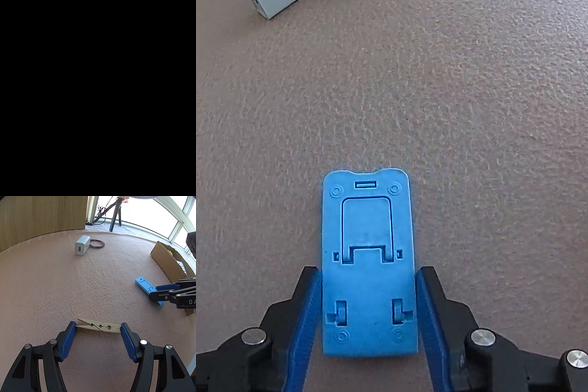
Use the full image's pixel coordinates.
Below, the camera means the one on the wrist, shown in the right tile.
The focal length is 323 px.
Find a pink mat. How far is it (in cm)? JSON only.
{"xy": [470, 81], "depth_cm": 15.0}
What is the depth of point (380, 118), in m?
0.15
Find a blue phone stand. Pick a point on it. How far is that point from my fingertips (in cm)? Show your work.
Where the fingertips would meet: pixel (370, 281), depth ~ 12.9 cm
Blue phone stand: pixel (367, 248), depth ~ 12.6 cm
Forward = object depth - fingertip depth = 12.6 - 12.9 = -0.3 cm
Right of the fingertips ~ -0.1 cm
Down from the fingertips ~ -1.5 cm
Distance = sqrt(forward**2 + right**2 + down**2) = sqrt((-0.3)**2 + (-0.1)**2 + (-1.5)**2) = 1.5 cm
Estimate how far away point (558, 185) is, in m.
0.13
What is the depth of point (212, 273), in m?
0.14
